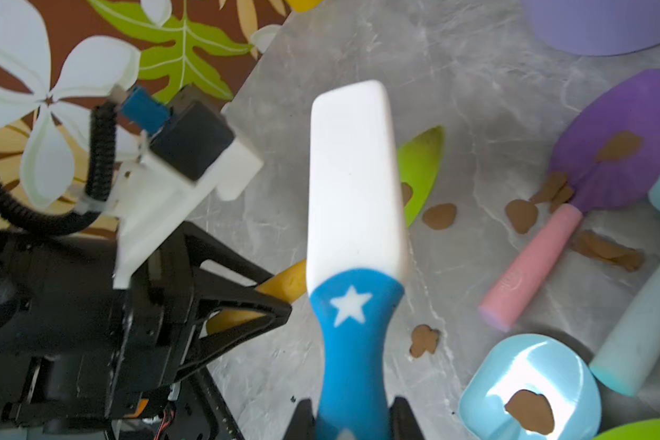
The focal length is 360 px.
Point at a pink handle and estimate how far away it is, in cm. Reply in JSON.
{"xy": [519, 282], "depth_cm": 24.8}
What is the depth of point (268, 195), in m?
0.47
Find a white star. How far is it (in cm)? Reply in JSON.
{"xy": [350, 302], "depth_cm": 10.1}
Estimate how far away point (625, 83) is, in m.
0.27
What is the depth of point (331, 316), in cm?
10.1
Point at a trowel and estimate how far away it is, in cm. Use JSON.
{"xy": [530, 362], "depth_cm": 24.8}
